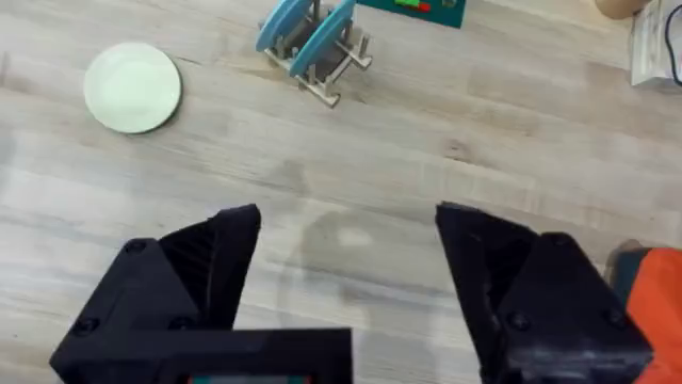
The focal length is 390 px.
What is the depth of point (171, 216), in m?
0.482
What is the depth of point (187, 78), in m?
0.497
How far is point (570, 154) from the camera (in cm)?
52.8
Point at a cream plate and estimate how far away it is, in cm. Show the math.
Pixel: (133, 86)
Opposite edges: (84, 88), (180, 88)
Apparent size = 180 - 84 = 96 px
Real size ~ 11.8 cm
Depth = focal length * real size / apparent size = 390 * 11.8 / 96 = 47.9 cm
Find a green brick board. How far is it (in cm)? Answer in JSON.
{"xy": [441, 16], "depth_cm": 52.8}
